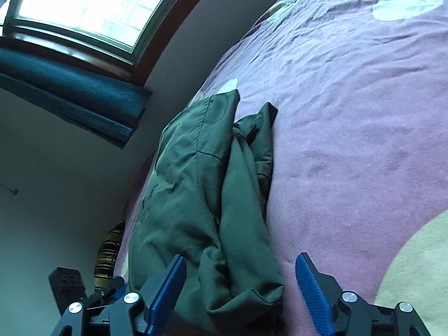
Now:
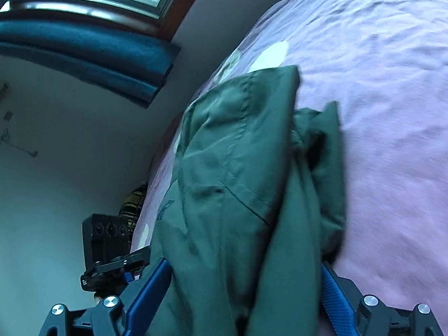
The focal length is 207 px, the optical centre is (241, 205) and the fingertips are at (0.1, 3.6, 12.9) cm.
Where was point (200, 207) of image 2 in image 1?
[182, 167]
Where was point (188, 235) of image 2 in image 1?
[175, 186]
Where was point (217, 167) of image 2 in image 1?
[190, 145]
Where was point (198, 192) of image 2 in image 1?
[180, 160]
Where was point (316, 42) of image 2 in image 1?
[255, 75]
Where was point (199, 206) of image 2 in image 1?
[182, 167]
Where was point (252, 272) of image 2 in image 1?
[217, 189]
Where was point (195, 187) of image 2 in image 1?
[177, 159]
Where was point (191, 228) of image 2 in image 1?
[177, 180]
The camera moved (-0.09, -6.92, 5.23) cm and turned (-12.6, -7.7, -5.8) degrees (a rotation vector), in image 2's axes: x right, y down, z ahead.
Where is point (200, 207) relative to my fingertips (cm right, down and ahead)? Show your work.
Match in image 1: (182, 167)
Lens distortion: small
With the camera's turn undone = (182, 167) rotated by (12.6, 7.7, 5.8) degrees = (215, 114)
Disparity in y = 114 − 207 = -93 px
Pixels from centre = 114 − 205 = -91 px
Depth = (focal length × move down − pixels from centre × move ahead) / disparity = (207 × (-6.92) − (-91) × 5.23) / (-93) = (-1432.44 − (-475.93)) / (-93) = -956.51 / (-93) = 10.3 cm
Right of the camera = (x − centre x) × depth / focal length = (200 − 241) × 10.3 / 207 = -2.0 cm
Down from the camera = (y − centre y) × depth / focal length = (207 − 205) × 10.3 / 207 = 0.1 cm
Offset = (right, down, depth) − fingertips = (-2.0, 0.1, 10.3) − (0.1, 3.6, 12.9) = (-2.1, -3.5, -2.6) cm
If I closed now, would that point be between the fingertips? no
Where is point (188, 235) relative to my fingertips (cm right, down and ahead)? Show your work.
Match in image 1: (175, 186)
Lens distortion: small
With the camera's turn undone = (175, 186) rotated by (12.6, 7.7, 5.8) degrees = (207, 134)
Disparity in y = 134 − 235 = -101 px
Pixels from centre = 134 − 205 = -71 px
Depth = (focal length × move down − pixels from centre × move ahead) / disparity = (207 × (-6.92) − (-71) × 5.23) / (-101) = (-1432.44 − (-371.33)) / (-101) = -1061.11 / (-101) = 10.5 cm
Right of the camera = (x − centre x) × depth / focal length = (188 − 241) × 10.5 / 207 = -2.7 cm
Down from the camera = (y − centre y) × depth / focal length = (235 − 205) × 10.5 / 207 = 1.5 cm
Offset = (right, down, depth) − fingertips = (-2.7, 1.5, 10.5) − (0.1, 3.6, 12.9) = (-2.8, -2.1, -2.4) cm
If I closed now, would that point be between the fingertips? no
